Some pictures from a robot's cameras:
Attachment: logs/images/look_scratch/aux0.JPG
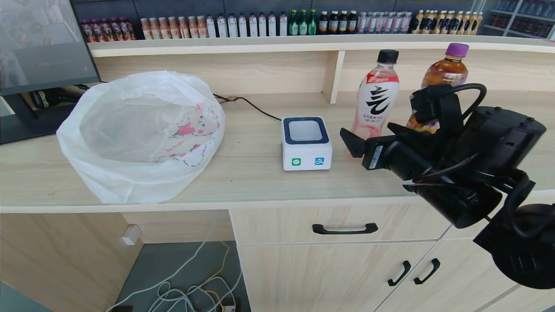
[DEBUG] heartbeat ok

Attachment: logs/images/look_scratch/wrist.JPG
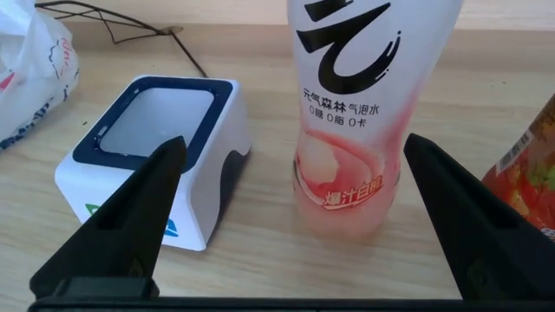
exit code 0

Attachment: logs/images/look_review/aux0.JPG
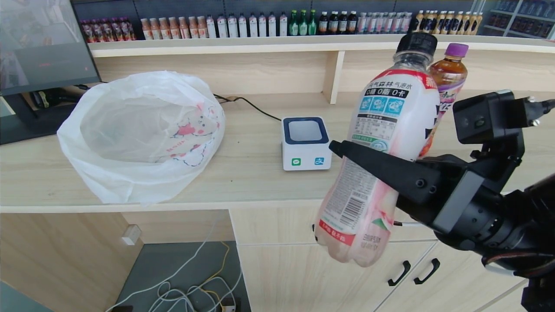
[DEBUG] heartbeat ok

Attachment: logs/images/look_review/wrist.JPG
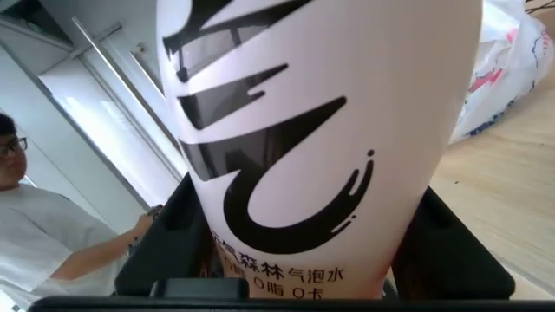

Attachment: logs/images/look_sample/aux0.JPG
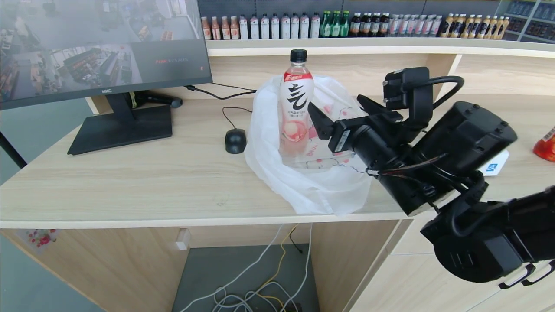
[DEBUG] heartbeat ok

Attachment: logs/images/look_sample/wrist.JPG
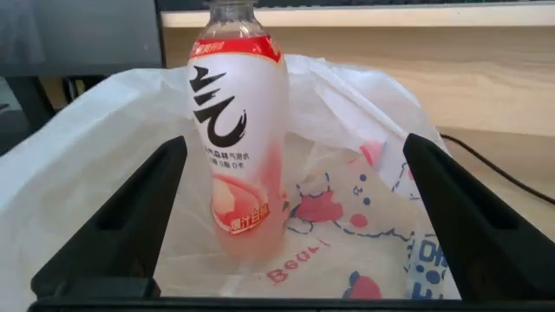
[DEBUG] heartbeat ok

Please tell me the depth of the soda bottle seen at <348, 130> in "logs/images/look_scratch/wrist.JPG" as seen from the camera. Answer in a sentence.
The image puts the soda bottle seen at <348, 130> in "logs/images/look_scratch/wrist.JPG" at a depth of 12.5 cm.
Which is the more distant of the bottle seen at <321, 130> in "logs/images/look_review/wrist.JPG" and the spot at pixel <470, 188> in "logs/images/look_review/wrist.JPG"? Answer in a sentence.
Of the two, the bottle seen at <321, 130> in "logs/images/look_review/wrist.JPG" and the spot at pixel <470, 188> in "logs/images/look_review/wrist.JPG", the farther is the spot at pixel <470, 188> in "logs/images/look_review/wrist.JPG".
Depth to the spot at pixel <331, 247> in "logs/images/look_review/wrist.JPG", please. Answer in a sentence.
The estimated depth of the spot at pixel <331, 247> in "logs/images/look_review/wrist.JPG" from the camera is 7.2 cm.
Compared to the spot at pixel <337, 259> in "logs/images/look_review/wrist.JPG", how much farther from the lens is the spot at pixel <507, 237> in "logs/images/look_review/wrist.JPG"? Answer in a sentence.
The spot at pixel <507, 237> in "logs/images/look_review/wrist.JPG" is more remote from the camera than the spot at pixel <337, 259> in "logs/images/look_review/wrist.JPG" by 16.0 cm.
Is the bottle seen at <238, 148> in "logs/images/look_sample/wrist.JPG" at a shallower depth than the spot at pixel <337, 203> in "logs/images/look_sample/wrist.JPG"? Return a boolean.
true
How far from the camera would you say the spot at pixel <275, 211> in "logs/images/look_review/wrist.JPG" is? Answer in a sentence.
The image puts the spot at pixel <275, 211> in "logs/images/look_review/wrist.JPG" at a depth of 6.7 cm.
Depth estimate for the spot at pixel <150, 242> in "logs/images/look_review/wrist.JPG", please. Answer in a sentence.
The scene depth at the spot at pixel <150, 242> in "logs/images/look_review/wrist.JPG" is 7.6 cm.
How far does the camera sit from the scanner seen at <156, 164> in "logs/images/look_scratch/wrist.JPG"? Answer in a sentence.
The scanner seen at <156, 164> in "logs/images/look_scratch/wrist.JPG" appears at a camera distance of 10.1 cm.
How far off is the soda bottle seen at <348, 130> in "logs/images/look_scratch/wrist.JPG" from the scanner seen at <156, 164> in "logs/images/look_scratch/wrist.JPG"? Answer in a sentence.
The straight-line distance between the scanner seen at <156, 164> in "logs/images/look_scratch/wrist.JPG" and the soda bottle seen at <348, 130> in "logs/images/look_scratch/wrist.JPG" is 7.9 cm.
